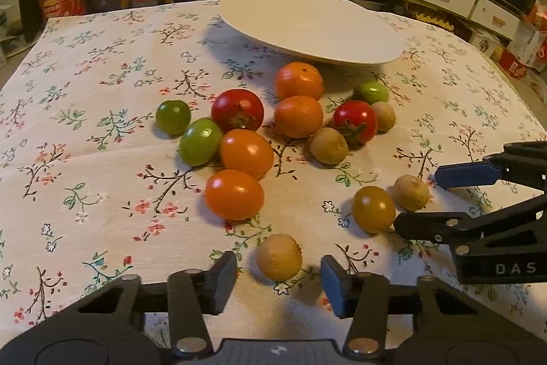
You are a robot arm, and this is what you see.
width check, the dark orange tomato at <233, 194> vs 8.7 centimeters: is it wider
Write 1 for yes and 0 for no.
0
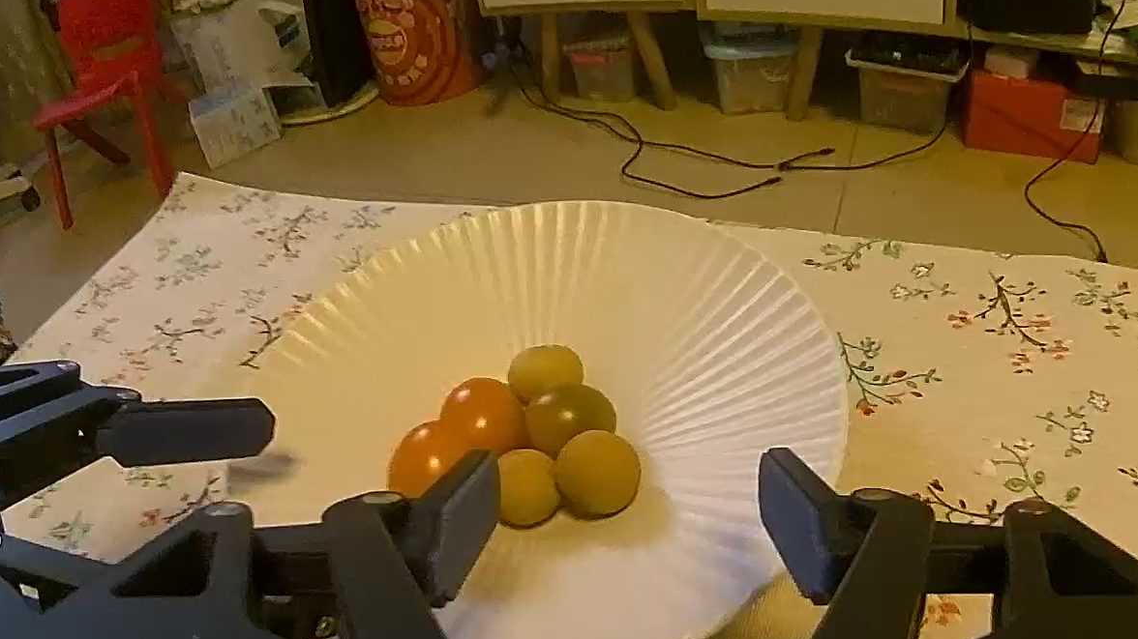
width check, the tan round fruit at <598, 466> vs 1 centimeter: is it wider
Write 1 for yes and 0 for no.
1
